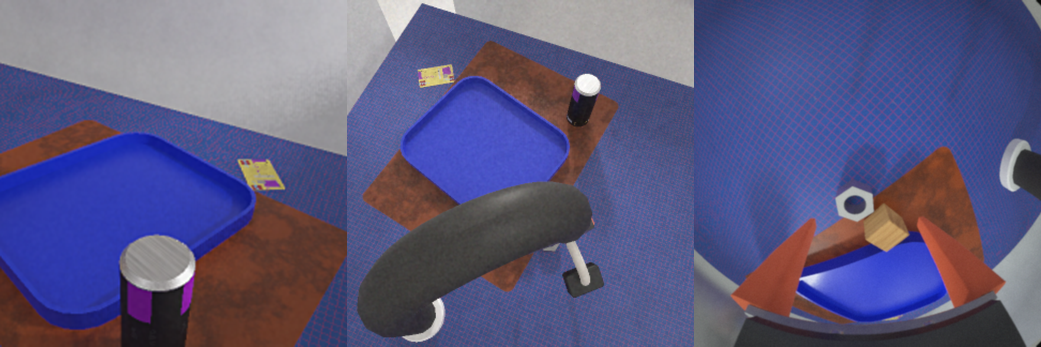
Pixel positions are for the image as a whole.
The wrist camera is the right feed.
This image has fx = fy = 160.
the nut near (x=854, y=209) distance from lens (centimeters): 18
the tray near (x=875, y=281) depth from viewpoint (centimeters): 25
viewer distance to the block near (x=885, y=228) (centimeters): 16
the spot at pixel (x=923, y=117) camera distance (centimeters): 16
